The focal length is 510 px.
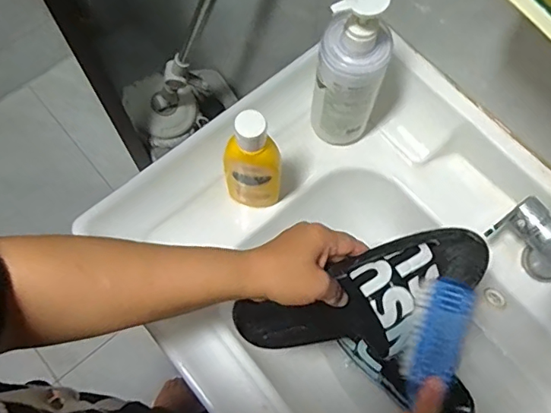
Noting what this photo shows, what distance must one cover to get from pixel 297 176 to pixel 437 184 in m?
0.195

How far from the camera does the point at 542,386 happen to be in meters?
0.659

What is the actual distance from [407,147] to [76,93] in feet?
4.273

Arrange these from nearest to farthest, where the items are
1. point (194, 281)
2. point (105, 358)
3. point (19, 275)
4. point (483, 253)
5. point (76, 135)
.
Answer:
point (19, 275) < point (194, 281) < point (483, 253) < point (105, 358) < point (76, 135)

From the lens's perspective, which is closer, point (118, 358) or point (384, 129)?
point (384, 129)

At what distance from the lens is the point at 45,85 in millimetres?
1676

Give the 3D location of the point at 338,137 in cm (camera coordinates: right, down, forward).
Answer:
(8.3, -9.0, 66.9)

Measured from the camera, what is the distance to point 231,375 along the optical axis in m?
0.585

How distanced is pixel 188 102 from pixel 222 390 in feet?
2.811

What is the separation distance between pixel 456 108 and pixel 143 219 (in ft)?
1.397

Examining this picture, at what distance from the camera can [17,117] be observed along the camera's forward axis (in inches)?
63.86

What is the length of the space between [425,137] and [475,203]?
11.3cm

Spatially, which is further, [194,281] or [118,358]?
[118,358]

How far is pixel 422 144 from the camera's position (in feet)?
2.277

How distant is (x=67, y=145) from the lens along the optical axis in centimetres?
158.6

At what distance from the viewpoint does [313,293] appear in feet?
1.452

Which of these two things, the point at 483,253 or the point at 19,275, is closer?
the point at 19,275

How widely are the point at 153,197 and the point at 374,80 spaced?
306mm

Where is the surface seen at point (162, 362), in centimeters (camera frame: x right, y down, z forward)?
(-30.7, 42.3, 138.8)

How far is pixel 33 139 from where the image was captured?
62.96 inches

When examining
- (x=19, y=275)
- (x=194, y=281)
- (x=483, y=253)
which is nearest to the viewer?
(x=19, y=275)

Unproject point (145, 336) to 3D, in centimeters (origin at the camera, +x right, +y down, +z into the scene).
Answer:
(-35.1, 35.2, 138.3)

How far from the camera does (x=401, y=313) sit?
1.465 feet
